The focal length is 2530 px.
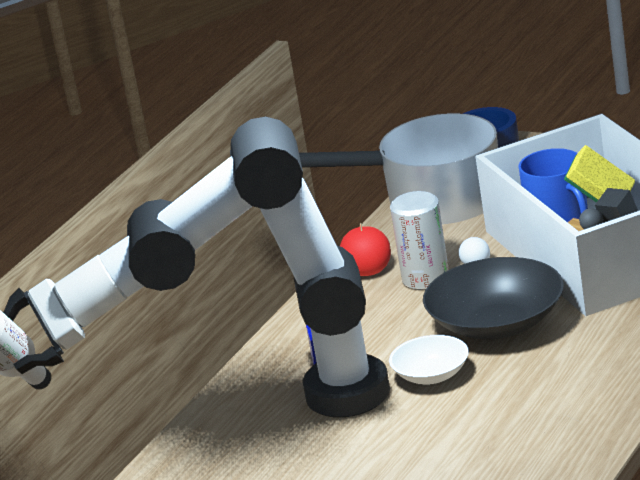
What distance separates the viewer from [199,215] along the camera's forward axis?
308.5 centimetres

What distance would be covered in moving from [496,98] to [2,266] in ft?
3.69

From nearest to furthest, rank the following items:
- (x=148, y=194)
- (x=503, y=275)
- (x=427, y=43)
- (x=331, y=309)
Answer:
(x=331, y=309), (x=503, y=275), (x=148, y=194), (x=427, y=43)

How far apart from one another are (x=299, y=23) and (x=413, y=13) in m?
0.27

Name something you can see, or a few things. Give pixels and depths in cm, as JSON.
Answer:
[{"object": "sponge", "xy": [596, 174], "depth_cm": 342.0}, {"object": "bowl", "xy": [429, 359], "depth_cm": 327.1}]

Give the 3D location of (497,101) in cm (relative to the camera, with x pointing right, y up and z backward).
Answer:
(37.8, 29.5, -537.5)

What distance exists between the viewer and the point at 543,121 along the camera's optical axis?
5.25 meters

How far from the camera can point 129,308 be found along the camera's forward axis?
3664 mm

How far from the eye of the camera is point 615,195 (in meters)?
3.37

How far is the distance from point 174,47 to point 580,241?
9.101 ft

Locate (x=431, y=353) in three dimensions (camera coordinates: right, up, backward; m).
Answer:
(0.145, -0.147, -3.274)

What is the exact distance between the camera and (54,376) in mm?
3514

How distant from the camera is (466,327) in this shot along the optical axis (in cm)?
324.8

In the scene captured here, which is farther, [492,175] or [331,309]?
[492,175]

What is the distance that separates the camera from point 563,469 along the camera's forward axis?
3006 mm

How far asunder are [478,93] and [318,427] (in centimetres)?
234.2

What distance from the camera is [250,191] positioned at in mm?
3038

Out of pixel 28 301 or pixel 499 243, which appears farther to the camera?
pixel 499 243
